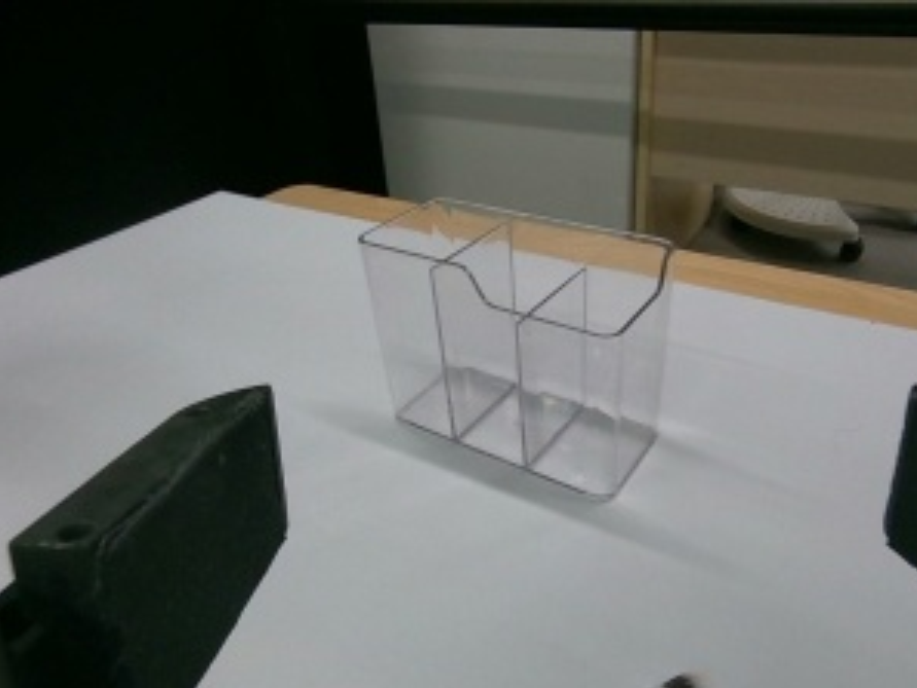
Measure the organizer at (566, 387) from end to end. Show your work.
Real span ≈ 13.2 cm
Edge pixels: (375, 321), (661, 374)
Apparent span = √((661 - 375)² + (374 - 321)²) = 291 px
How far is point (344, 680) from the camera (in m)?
0.229
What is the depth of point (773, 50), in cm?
126.0
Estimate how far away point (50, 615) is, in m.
0.058
